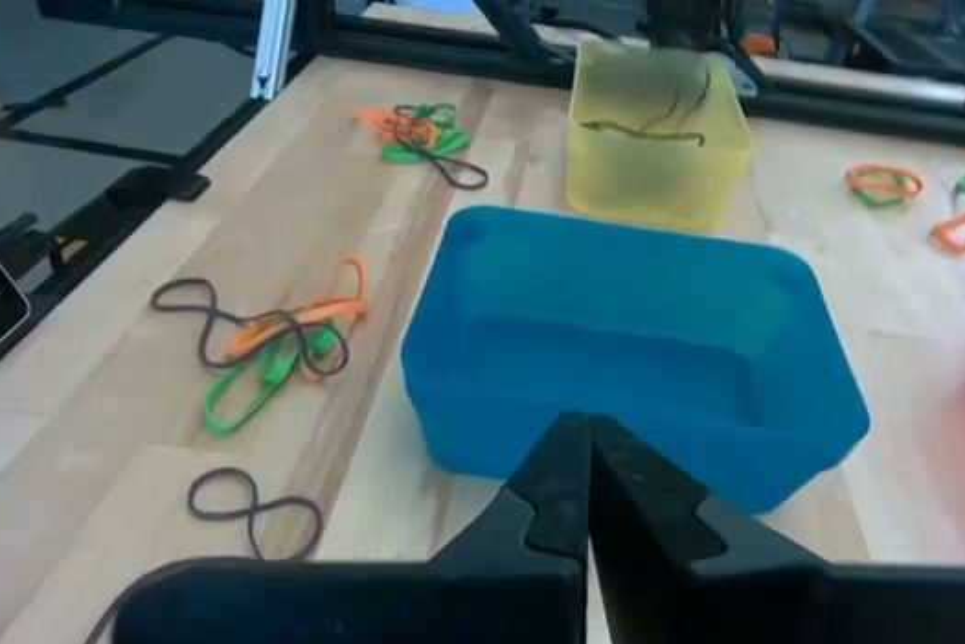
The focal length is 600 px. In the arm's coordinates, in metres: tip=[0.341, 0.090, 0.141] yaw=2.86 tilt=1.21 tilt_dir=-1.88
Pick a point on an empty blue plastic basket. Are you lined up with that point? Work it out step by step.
Empty blue plastic basket: at (631, 350)
Spot straight below the gripper: below the image
Gap right in the image ≈ 0.053 m
Gap up in the image ≈ 0.179 m
Image right, in the arm's axes = (cos(yaw), sin(yaw)) = (cos(2.86), sin(2.86)) = (-0.961, 0.278)
Image up, in the arm's axes = (-sin(yaw), cos(yaw)) = (-0.278, -0.961)
Move = gap right × image right + gap up × image up = 0.053 × (-0.961, 0.278) + 0.179 × (-0.278, -0.961) = (-0.101, -0.157) m
Goal = tip + move = (0.341, 0.090) + (-0.101, -0.157) = (0.240, -0.067) m
Length of the move = √((-0.101)² + (-0.157)²) = 0.187 m
Lined up (within 0.02 m)? 0.187 ≥ 0.02, so no
